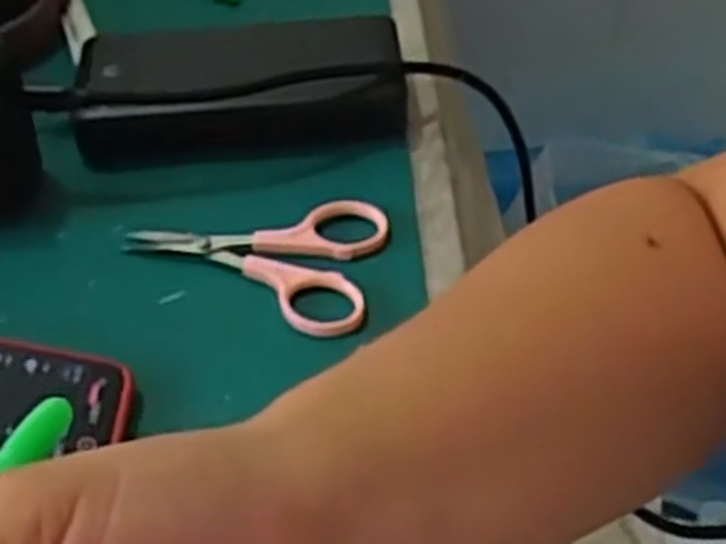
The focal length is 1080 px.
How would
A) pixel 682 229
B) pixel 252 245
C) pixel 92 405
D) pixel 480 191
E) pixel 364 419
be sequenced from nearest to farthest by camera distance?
pixel 364 419
pixel 682 229
pixel 92 405
pixel 252 245
pixel 480 191

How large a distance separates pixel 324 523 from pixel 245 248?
24.9cm

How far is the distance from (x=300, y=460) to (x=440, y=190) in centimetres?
27.7

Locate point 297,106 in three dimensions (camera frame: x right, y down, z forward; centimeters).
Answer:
(-3.0, -7.6, 49.7)

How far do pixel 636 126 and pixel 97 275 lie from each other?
986 mm

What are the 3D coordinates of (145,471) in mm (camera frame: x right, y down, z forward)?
(-41, 38, 202)

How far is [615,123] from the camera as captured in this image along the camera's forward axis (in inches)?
51.00

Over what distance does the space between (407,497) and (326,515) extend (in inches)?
0.99

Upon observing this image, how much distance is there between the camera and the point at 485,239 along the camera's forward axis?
2.369 feet

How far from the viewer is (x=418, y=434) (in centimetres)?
24.3

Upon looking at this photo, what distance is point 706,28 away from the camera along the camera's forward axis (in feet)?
3.997

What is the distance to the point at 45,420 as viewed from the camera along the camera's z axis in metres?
0.214

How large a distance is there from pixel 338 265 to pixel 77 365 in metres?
0.115

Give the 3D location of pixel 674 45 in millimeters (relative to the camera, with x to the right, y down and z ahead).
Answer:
(347, -252, 1222)

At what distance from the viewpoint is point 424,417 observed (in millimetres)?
247

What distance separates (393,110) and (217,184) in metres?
0.090

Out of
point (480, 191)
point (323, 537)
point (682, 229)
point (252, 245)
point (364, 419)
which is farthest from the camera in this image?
point (480, 191)

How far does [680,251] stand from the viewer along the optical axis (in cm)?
33.7

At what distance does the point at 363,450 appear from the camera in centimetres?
23.0

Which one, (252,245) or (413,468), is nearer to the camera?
(413,468)

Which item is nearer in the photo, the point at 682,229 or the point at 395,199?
the point at 682,229

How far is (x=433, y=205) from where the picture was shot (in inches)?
18.77

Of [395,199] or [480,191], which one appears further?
[480,191]
